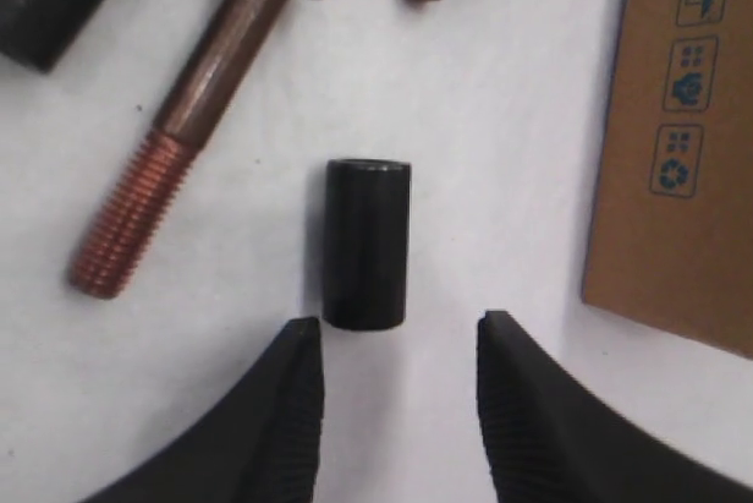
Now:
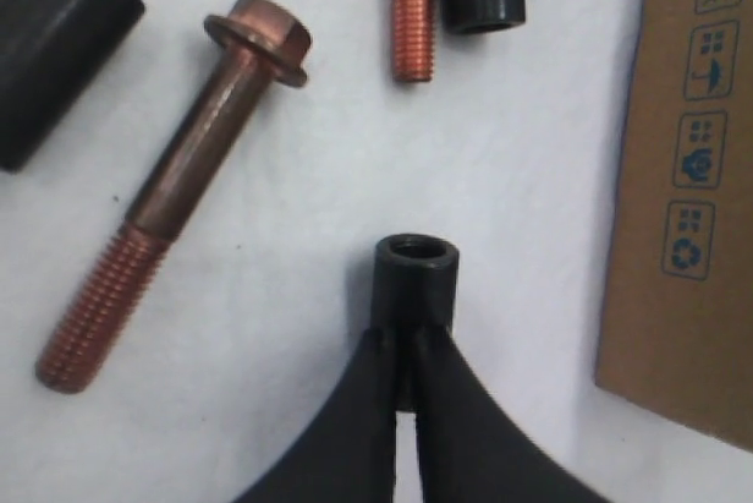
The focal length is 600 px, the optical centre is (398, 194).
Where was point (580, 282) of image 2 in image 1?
[571, 204]
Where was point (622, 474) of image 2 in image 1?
[603, 384]
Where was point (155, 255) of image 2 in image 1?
[184, 162]
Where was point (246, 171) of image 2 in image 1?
[264, 86]
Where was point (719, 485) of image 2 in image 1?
[686, 395]
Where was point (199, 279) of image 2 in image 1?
[221, 192]
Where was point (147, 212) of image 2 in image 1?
[175, 118]
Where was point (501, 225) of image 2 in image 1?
[502, 148]
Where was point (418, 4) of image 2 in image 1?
out of view
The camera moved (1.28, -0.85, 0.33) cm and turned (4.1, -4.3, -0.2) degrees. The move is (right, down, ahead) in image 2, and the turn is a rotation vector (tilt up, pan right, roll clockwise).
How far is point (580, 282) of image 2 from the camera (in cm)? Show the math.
Same point in image 1: (571, 204)
Lens distortion: small
Without the rotation = (571, 204) rotated by (-4.1, 4.3, 0.2) degrees = (622, 249)
Parallax in x = 622 - 580 = 42 px
Pixels from centre = 622 - 398 = 224 px
Depth = (focal length * move right - pixels from centre * move ahead) / parallax = (600 * 1.28 - 224 * 0.33) / 42 = (768 - 73.92) / 42 = 694.08 / 42 = 16.5 cm
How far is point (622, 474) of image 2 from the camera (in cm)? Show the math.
Same point in image 1: (603, 384)
Lens distortion: small
Without the rotation = (603, 384) rotated by (-4.1, 4.3, 0.2) degrees = (660, 440)
Parallax in x = 660 - 622 = 38 px
Pixels from centre = 660 - 398 = 262 px
Depth = (focal length * move right - pixels from centre * move ahead) / parallax = (600 * 1.28 - 262 * 0.33) / 38 = (768 - 86.46) / 38 = 681.54 / 38 = 17.9 cm
